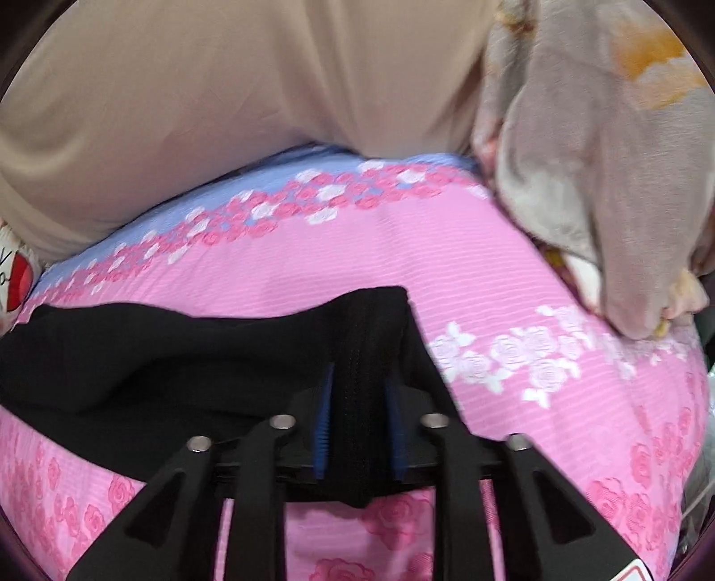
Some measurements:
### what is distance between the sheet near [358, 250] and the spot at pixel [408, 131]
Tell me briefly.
0.238 m or so.

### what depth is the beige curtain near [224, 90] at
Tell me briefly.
0.268 m.

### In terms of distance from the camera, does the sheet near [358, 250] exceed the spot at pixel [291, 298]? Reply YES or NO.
YES

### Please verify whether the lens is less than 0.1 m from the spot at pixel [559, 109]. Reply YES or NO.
NO

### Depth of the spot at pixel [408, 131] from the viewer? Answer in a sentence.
It's 0.357 m away.

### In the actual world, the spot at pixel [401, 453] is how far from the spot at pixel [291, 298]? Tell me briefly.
Estimated: 0.179 m.

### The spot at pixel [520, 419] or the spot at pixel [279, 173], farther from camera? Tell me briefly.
The spot at pixel [279, 173].

